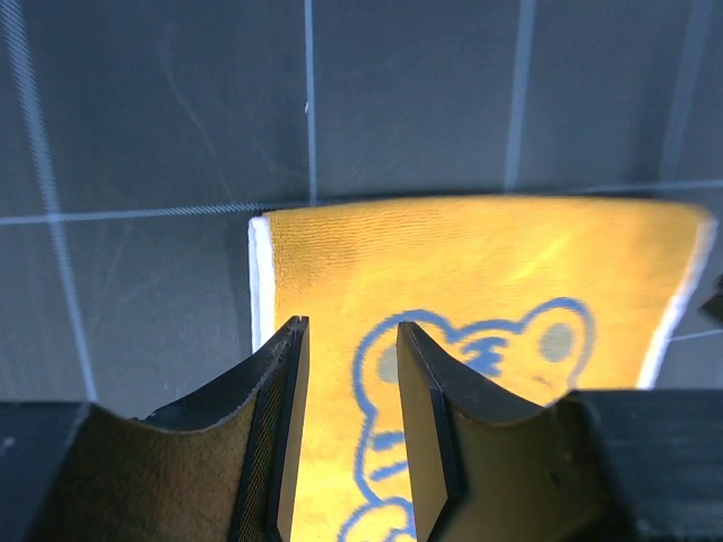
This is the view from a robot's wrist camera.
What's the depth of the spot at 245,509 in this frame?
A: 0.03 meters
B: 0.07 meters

B: 0.07 meters

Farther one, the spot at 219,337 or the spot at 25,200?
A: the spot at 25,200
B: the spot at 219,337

B: the spot at 219,337

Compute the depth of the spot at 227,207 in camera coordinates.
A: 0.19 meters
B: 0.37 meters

A: 0.19 meters

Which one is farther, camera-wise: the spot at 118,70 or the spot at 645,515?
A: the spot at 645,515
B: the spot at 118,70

B: the spot at 118,70

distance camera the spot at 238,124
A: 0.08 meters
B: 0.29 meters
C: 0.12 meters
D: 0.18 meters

D: 0.18 meters

